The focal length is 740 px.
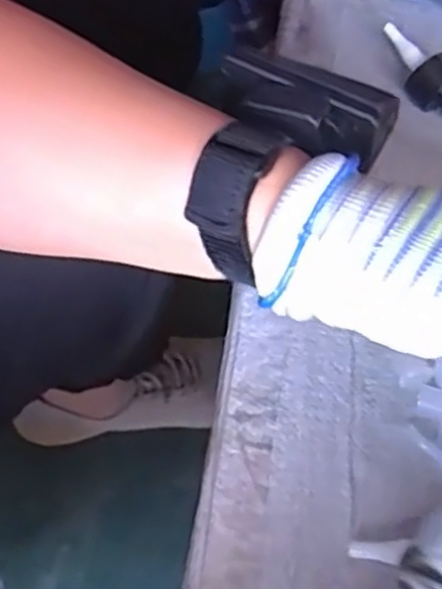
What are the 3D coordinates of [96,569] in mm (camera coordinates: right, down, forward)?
(-112, 253, 703)

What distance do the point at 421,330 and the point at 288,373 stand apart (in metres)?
0.143

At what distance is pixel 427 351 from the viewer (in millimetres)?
230

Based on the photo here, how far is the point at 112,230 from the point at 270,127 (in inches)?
3.06

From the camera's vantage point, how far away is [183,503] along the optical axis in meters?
0.714

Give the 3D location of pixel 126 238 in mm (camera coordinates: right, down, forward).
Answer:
(-37, -23, 303)

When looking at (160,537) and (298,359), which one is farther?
(160,537)

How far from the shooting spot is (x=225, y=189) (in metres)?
0.256

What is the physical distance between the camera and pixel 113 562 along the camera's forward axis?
70.2cm

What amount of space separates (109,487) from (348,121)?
531mm

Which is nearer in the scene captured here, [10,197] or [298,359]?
[10,197]

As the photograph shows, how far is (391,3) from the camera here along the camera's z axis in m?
0.479

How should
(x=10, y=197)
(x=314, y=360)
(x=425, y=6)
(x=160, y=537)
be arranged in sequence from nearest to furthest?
(x=10, y=197)
(x=314, y=360)
(x=425, y=6)
(x=160, y=537)

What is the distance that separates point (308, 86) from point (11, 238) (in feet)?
0.472

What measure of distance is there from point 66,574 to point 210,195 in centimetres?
55.3

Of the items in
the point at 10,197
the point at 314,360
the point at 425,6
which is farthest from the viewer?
the point at 425,6

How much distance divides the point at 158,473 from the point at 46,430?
0.116 meters

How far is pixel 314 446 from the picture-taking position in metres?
0.345

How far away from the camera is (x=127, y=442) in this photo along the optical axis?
2.422 feet

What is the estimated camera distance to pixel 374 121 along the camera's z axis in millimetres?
277

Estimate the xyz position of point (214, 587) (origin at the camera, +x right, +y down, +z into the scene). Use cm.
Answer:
(-0.2, 12.4, 31.8)

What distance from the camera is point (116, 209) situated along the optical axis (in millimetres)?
290
